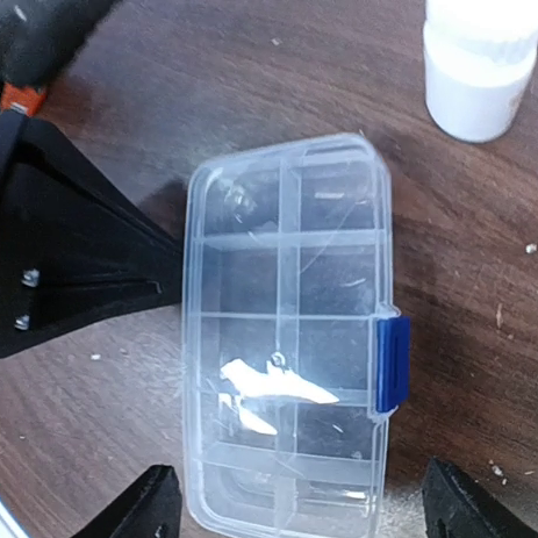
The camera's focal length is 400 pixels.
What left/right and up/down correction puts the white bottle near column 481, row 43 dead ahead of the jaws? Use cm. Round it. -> right: 4 cm and up: 11 cm
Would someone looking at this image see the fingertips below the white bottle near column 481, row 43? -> yes
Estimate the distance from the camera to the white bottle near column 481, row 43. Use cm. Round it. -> roughly 7 cm
